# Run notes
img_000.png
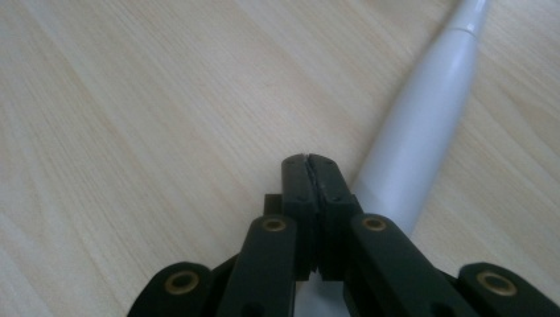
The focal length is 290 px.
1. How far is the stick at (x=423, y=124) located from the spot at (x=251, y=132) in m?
0.071
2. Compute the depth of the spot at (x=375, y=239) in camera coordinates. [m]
0.064
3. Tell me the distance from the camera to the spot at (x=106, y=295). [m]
0.108
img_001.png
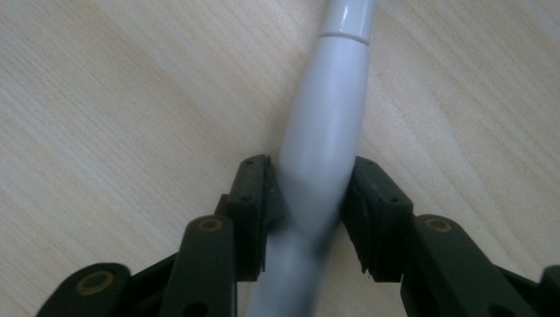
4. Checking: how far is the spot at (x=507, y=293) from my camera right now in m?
0.049
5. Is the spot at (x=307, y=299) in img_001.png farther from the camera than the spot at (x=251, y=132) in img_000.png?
No
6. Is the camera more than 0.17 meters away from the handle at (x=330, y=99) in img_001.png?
No
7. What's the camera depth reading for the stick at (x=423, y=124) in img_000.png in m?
0.116
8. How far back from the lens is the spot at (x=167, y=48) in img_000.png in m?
0.136
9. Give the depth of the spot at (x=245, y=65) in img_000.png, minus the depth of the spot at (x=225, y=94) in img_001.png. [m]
0.026
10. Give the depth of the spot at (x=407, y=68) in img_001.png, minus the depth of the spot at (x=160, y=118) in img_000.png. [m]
-0.022
